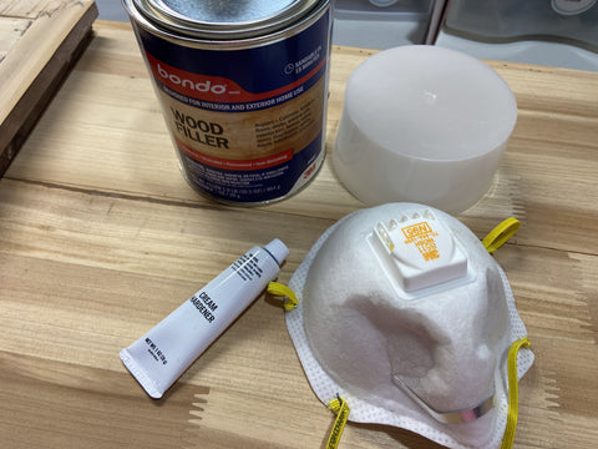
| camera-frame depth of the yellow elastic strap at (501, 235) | 42 cm. |
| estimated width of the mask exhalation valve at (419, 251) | 4 cm. |
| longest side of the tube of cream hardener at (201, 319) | 11 cm. |
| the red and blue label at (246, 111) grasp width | 10 cm. |
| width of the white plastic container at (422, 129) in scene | 11 cm. |
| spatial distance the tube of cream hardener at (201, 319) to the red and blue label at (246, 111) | 12 cm. |
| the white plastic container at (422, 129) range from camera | 41 cm. |
